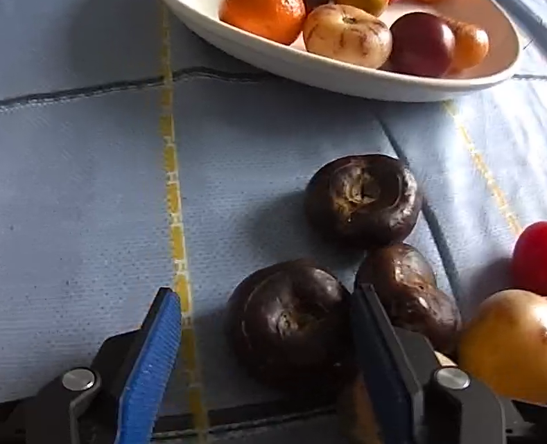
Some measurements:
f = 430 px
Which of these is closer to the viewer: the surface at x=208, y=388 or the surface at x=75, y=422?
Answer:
The surface at x=75, y=422.
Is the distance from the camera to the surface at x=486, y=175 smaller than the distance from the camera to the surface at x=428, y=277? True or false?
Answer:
False.
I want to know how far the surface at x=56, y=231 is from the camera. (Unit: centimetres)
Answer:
15.4 centimeters.
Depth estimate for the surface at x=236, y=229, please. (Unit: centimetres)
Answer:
16.6 centimeters.
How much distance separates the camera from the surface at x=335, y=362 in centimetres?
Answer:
11.7 centimeters.
